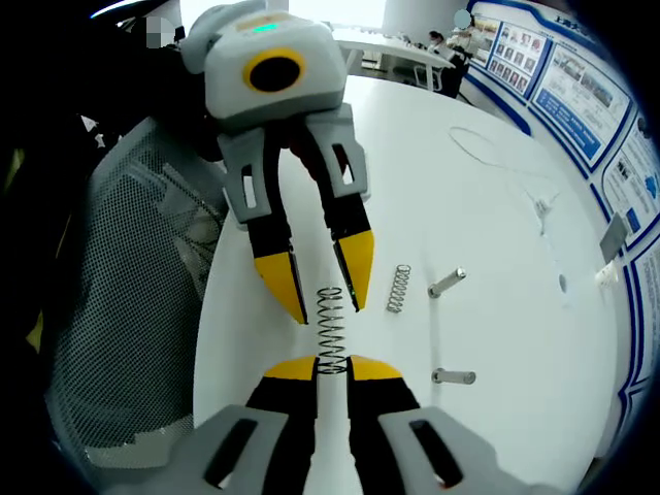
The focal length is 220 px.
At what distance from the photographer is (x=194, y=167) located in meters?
0.217

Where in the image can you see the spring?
(330, 330)

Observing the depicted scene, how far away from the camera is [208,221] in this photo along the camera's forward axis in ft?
0.823

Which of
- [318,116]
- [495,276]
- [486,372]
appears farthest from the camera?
[495,276]

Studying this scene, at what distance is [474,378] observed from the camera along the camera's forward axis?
0.130m

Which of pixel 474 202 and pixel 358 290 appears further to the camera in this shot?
pixel 474 202

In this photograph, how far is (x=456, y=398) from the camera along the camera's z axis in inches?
6.68

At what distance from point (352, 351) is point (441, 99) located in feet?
2.494

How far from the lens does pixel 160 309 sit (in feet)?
0.564

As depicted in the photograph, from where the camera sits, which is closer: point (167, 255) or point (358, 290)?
point (358, 290)

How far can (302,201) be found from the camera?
0.268m

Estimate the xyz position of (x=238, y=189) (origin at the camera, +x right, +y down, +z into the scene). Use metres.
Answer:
(-0.054, -0.037, 0.112)

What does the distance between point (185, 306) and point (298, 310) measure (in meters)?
0.177

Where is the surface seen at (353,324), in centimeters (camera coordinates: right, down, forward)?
(1.9, 6.8, 20.5)

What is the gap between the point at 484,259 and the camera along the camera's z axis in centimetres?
24.9

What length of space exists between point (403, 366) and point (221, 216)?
0.954ft

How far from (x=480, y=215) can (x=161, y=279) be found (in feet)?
1.442

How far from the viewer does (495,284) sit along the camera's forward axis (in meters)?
0.233
